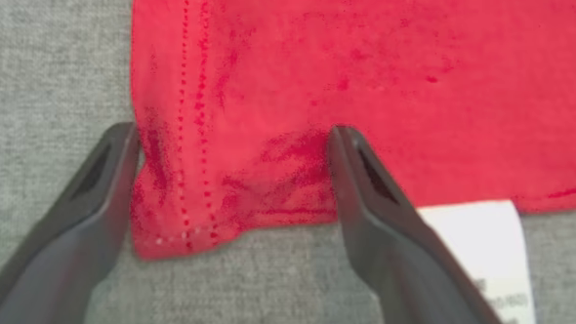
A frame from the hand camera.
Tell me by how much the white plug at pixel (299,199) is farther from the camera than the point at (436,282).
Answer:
White plug not visible
